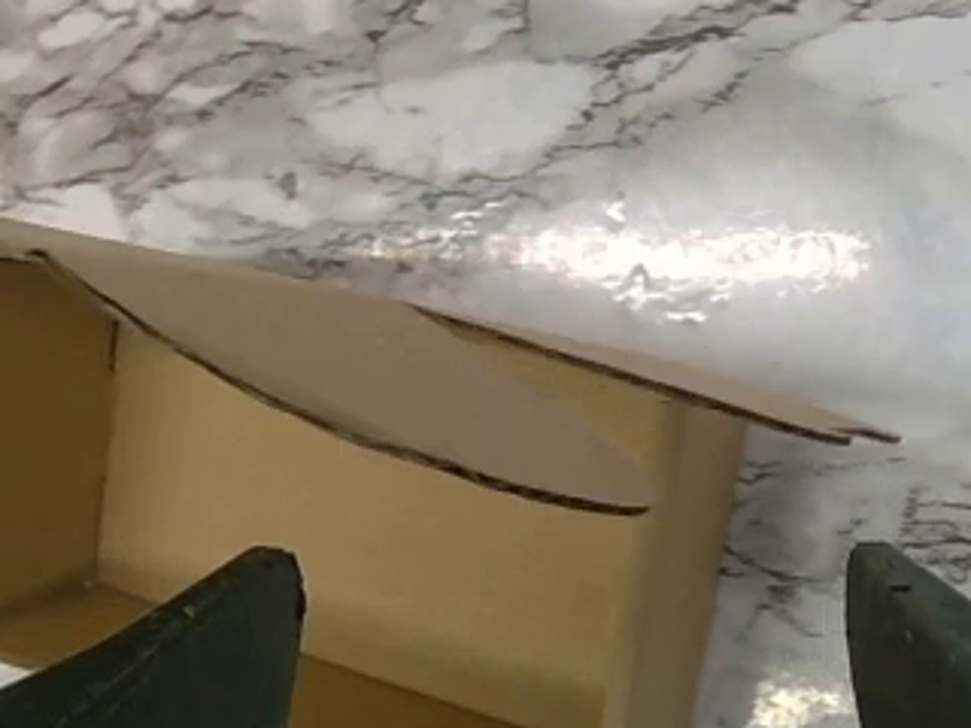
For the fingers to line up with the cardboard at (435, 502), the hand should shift 3.6 cm to the left.
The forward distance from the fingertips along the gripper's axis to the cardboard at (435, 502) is 8.8 cm.
